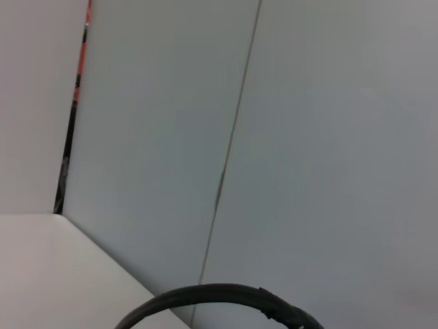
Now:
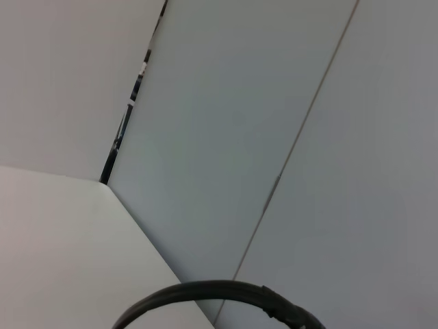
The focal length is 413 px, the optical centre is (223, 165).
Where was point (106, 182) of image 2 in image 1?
[60, 212]
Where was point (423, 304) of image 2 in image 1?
[373, 261]
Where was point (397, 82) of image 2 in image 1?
[312, 62]
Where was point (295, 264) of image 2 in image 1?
[254, 251]
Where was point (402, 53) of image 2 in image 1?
[311, 35]
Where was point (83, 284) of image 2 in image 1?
[50, 316]
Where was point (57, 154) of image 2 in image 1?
[4, 194]
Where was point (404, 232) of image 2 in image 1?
[344, 199]
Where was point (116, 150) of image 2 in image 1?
[65, 175]
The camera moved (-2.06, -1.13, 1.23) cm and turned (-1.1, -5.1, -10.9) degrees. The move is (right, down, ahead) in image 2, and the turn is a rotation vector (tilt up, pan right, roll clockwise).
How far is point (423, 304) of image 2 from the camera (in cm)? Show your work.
Match in image 1: (373, 261)
Lens distortion: small
Corrected for the turn = (373, 261) rotated by (1.1, 5.1, 10.9) degrees = (394, 287)
Shift in x = 394 - 423 = -29 px
Pixels from centre = 394 - 223 = 171 px
Depth = (focal length × move right - pixels from centre × move ahead) / shift = (413 × (-2.06) - 171 × 1.23) / (-29) = (-850.78 - 210.33) / (-29) = -1061.11 / (-29) = 36.6 cm
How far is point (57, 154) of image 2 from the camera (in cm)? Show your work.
Match in image 1: (4, 194)
Lens distortion: small
Corrected for the turn = (4, 194) rotated by (1.1, 5.1, 10.9) degrees = (48, 148)
Shift in x = 48 - 57 = -9 px, too small to triangulate
Depth ≈ 75.2 cm
